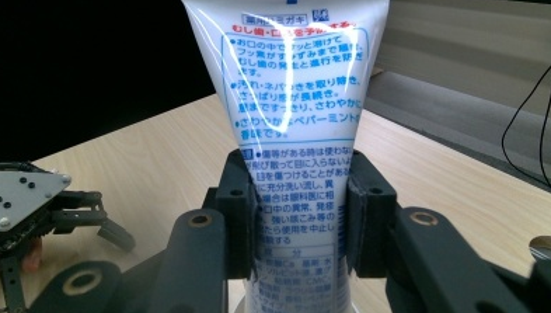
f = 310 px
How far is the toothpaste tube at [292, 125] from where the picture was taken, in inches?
I'd estimate 3.3 in.

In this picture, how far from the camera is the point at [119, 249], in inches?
13.1 in or so.

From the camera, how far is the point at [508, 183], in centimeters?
The camera is 37.5 cm from the point at [508, 183].

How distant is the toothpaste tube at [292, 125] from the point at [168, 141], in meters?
I'd say 0.453 m.

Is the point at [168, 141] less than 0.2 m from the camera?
no

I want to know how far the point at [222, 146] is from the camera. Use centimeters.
Estimated at 47.5 cm.

